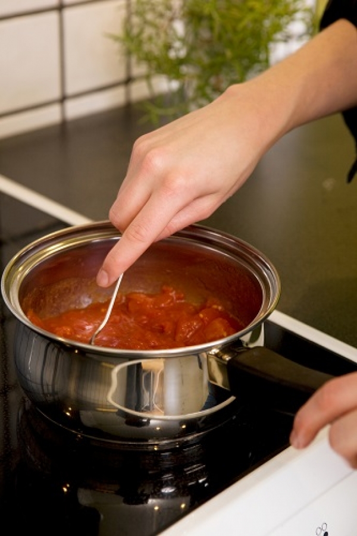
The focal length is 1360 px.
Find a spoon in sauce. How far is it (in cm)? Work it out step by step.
Position in the image: (107, 311)
Endpoints: (92, 344), (123, 273)
Apparent size = sqrt((123 - 92)^2 + (344 - 273)^2) = 77 px
Physical size ≈ 5.2 cm
Distance from the camera = focal length * physical size / apparent size = 1360 * 5.2 / 77 = 91.8 cm
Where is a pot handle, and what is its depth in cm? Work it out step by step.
Position in the image: (265, 377)
Endpoints: (207, 364), (318, 388)
Apparent size = sqrt((318 - 207)^2 + (388 - 364)^2) = 114 px
Physical size ≈ 6.8 cm
Distance from the camera = focal length * physical size / apparent size = 1360 * 6.8 / 114 = 81.1 cm
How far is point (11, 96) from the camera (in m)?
1.321
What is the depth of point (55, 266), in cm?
95.6
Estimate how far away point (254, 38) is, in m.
1.321
